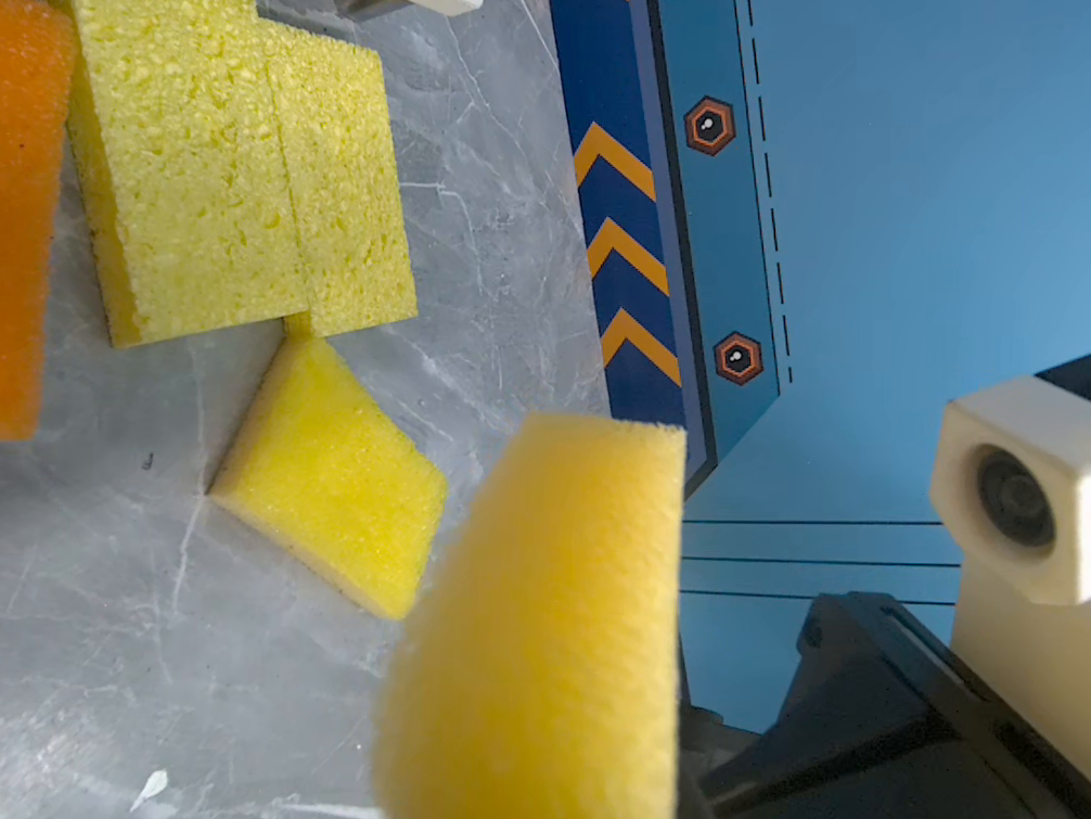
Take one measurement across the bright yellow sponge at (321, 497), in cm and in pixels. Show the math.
Real size ≈ 6.7 cm
Edge pixels: (285, 548), (383, 412)
Apparent size = √((383 − 285)² + (548 − 412)²) = 168 px
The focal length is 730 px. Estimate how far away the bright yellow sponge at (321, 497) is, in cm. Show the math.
Distance from the camera = focal length × real size / apparent size = 730 × 6.7 / 168 = 29.1 cm
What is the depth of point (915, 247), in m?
0.601
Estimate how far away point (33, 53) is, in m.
0.202
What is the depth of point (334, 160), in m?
0.320
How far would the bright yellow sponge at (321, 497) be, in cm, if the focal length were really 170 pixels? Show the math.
Distance from the camera = focal length × real size / apparent size = 170 × 6.7 / 168 = 6.8 cm
